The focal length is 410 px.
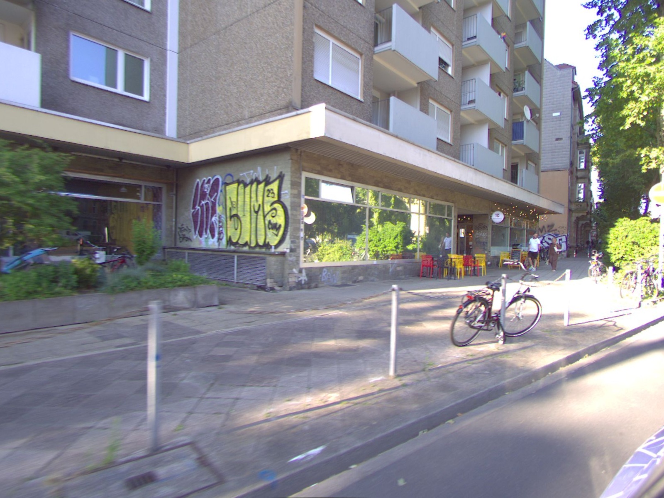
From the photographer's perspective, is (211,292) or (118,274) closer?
(118,274)

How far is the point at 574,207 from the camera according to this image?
42215 mm

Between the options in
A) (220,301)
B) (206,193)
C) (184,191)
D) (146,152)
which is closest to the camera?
(220,301)

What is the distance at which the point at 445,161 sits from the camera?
13829 mm

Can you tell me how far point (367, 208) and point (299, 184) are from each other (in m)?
3.02

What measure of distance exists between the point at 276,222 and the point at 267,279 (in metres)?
1.48

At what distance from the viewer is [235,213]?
38.4ft

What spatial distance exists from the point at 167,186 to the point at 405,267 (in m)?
8.61

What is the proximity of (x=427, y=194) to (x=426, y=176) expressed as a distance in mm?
1167

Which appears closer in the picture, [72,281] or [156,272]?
[72,281]

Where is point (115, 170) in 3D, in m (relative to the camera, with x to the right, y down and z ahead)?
(-6.52, -2.27, 12.18)

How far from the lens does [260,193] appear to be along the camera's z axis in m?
11.0

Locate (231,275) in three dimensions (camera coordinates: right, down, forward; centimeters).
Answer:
(-272, 69, 1105)

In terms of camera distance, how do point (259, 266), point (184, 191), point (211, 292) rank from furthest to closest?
point (184, 191)
point (259, 266)
point (211, 292)

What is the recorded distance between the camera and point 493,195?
67.0 feet

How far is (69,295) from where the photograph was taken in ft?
19.4

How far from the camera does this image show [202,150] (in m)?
12.0

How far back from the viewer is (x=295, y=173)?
34.0 feet

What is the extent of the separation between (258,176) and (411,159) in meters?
4.46

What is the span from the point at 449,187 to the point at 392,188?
4537mm

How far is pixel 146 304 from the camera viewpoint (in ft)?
22.4

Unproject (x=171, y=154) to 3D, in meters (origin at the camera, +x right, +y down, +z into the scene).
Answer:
(-4.77, -2.70, 12.06)

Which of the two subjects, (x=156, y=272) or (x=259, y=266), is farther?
(x=259, y=266)
